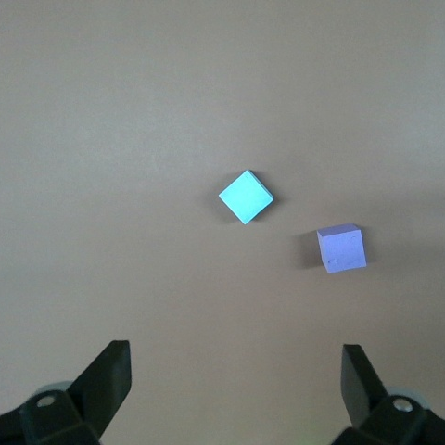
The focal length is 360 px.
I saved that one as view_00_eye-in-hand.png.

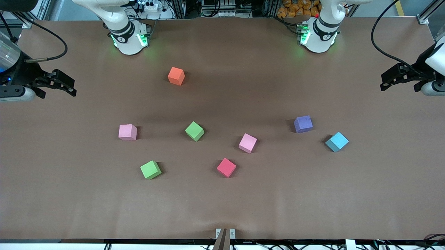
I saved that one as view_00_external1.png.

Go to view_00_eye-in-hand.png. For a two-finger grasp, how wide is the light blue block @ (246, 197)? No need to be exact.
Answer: 0.06 m
